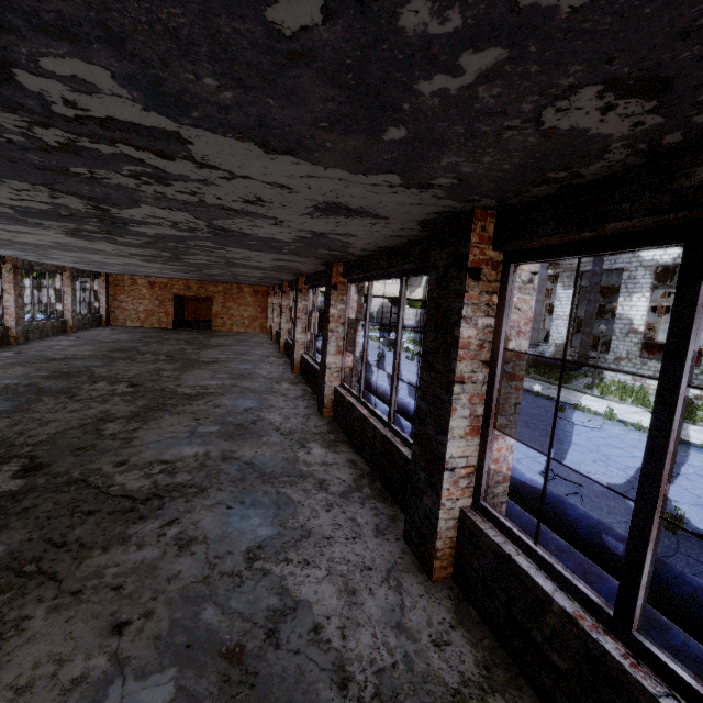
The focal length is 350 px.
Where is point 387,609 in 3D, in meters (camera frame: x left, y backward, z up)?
(-0.29, -2.82, -2.07)

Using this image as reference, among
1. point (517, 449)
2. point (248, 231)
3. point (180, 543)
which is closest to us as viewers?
point (180, 543)

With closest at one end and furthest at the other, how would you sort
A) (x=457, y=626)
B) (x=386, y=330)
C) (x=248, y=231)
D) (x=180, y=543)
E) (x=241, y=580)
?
(x=457, y=626), (x=241, y=580), (x=180, y=543), (x=248, y=231), (x=386, y=330)

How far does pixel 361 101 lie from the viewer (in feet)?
4.63

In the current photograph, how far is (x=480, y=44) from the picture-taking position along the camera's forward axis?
107 cm

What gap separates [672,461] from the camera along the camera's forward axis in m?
1.74

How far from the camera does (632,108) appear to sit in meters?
1.32

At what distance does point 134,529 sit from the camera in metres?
3.53

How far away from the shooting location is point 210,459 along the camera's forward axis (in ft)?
16.9

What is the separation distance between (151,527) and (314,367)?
604 centimetres

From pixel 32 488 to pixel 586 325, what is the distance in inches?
1000

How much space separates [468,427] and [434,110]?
2.36 m

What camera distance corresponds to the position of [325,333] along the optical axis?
24.2 feet

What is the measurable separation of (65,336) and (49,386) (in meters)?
9.92

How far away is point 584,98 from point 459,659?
3294 mm

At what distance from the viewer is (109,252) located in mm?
8320

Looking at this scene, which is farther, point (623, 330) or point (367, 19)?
point (623, 330)

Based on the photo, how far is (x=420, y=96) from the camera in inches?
52.9

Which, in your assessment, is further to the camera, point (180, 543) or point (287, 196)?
point (180, 543)

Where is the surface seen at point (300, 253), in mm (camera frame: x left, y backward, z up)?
(877, -6035, 1688)

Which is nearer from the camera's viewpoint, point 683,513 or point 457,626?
point 457,626

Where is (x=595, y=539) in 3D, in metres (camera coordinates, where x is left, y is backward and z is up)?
(-2.75, -3.95, -2.12)

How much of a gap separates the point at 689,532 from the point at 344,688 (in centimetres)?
726
